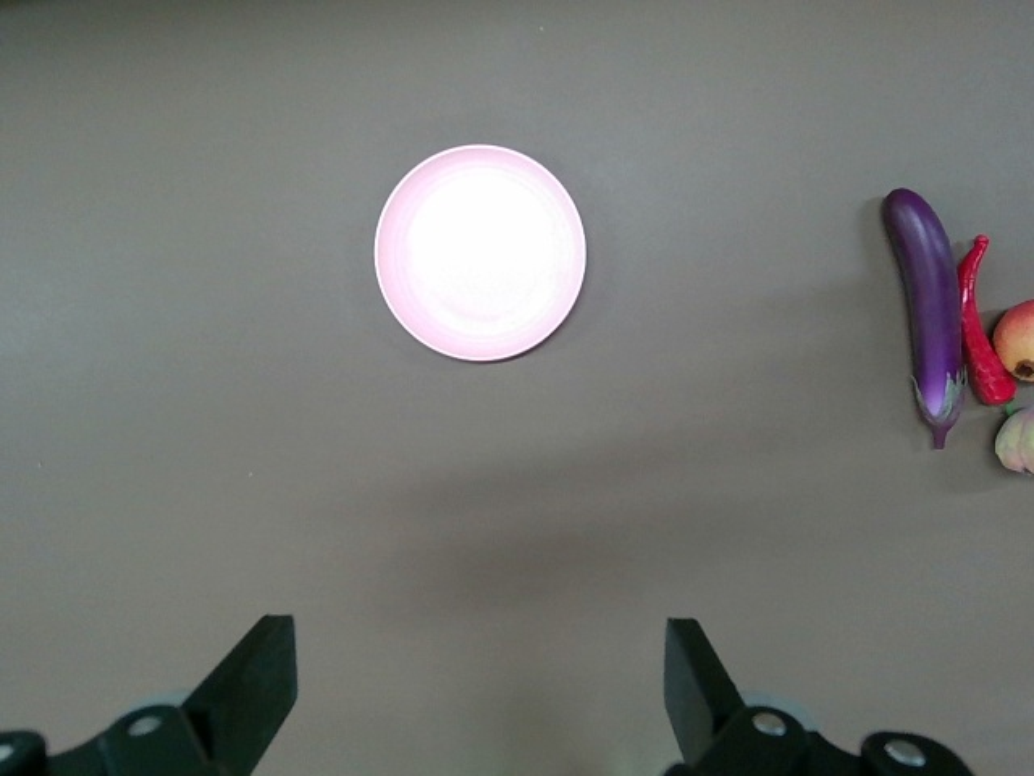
Input: In a horizontally flipped print of this photo, which half, left or right, should you tell a friend to check for the red chili pepper @ (992, 383)?
a. left
b. right
Output: a
Input: Would cropping away the left half of the photo leave the purple eggplant in it?
a. yes
b. no
Output: a
Input: A scan reads the image's pixels row by row starting from the bottom. Which does it reach first, the purple eggplant or the red chili pepper @ (992, 383)?
a. the red chili pepper
b. the purple eggplant
Output: a
